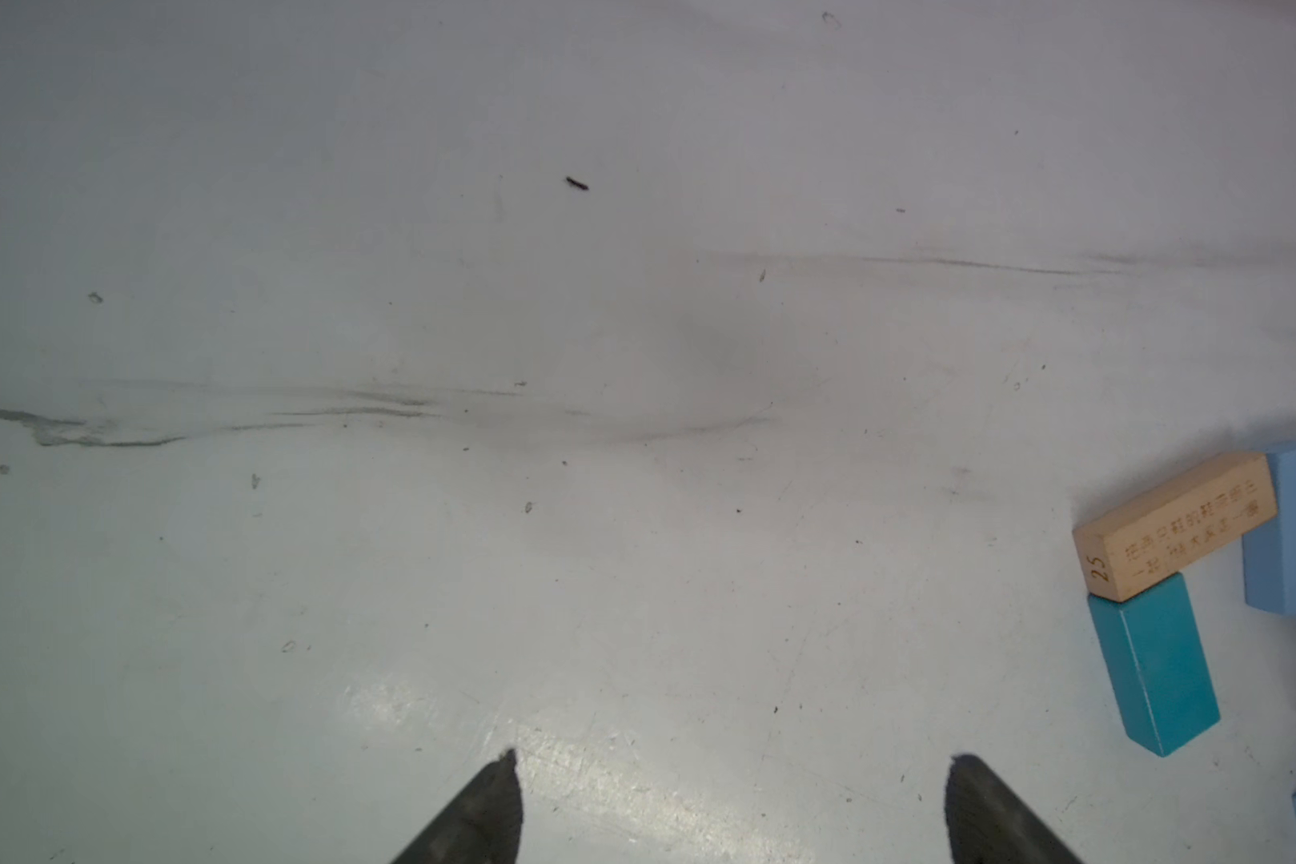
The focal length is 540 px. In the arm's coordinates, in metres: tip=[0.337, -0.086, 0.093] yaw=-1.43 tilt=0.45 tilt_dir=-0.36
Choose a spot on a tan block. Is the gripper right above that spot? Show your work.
Tan block: at (1192, 515)
Spot straight below the gripper: (651, 622)
Gap right in the image ≈ 0.193 m
Gap up in the image ≈ 0.028 m
Image right, in the arm's axes = (cos(yaw), sin(yaw)) = (cos(-1.43), sin(-1.43)) = (0.140, -0.990)
Image up, in the arm's axes = (-sin(yaw), cos(yaw)) = (0.990, 0.140)
Move = gap right · image right + gap up · image up = 0.193 · (0.140, -0.990) + 0.028 · (0.990, 0.140) = (0.055, -0.187) m
Goal = tip + move = (0.337, -0.086) + (0.055, -0.187) = (0.392, -0.273) m
Length of the move = √(0.055² + (-0.187)²) = 0.195 m
Lined up (within 0.02 m)? 0.195 ≥ 0.02, so no
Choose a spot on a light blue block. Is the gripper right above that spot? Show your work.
Light blue block: at (1293, 551)
Spot straight below the gripper: (651, 622)
Gap right in the image ≈ 0.240 m
Gap up in the image ≈ 0.014 m
Image right, in the arm's axes = (cos(yaw), sin(yaw)) = (cos(-1.43), sin(-1.43)) = (0.140, -0.990)
Image up, in the arm's axes = (-sin(yaw), cos(yaw)) = (0.990, 0.140)
Move = gap right · image right + gap up · image up = 0.240 · (0.140, -0.990) + 0.014 · (0.990, 0.140) = (0.047, -0.236) m
Goal = tip + move = (0.337, -0.086) + (0.047, -0.236) = (0.384, -0.322) m
Length of the move = √(0.047² + (-0.236)²) = 0.241 m
Lined up (within 0.02 m)? 0.241 ≥ 0.02, so no
